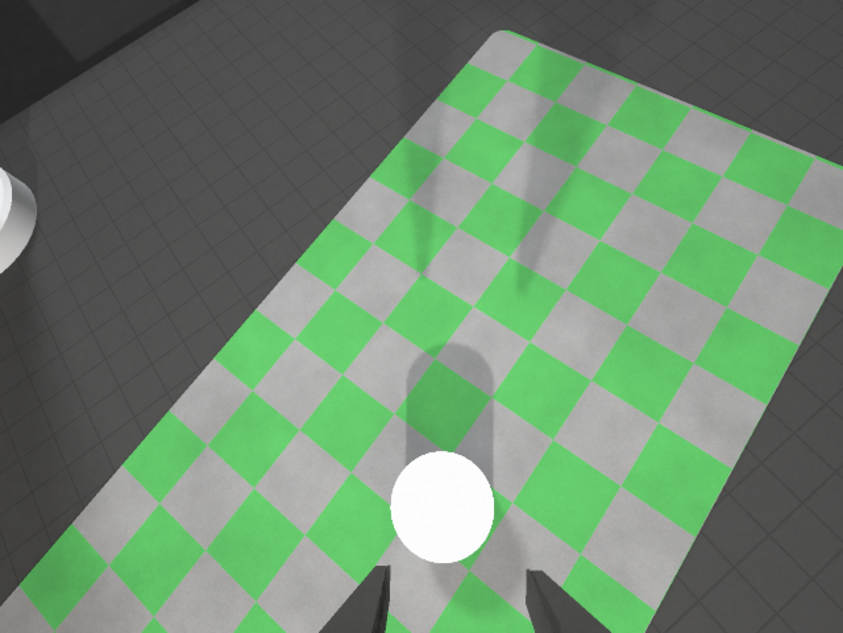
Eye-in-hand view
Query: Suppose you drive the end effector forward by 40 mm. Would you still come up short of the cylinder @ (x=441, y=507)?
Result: Yep.
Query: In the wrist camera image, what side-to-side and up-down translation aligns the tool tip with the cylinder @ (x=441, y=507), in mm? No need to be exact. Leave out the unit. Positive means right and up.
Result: -3, +2
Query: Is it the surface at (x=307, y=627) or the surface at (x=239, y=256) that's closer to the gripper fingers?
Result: surface at (x=307, y=627)
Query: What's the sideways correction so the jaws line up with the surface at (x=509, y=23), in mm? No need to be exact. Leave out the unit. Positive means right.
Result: +46
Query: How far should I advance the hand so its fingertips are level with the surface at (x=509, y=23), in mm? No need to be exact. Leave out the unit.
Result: 191
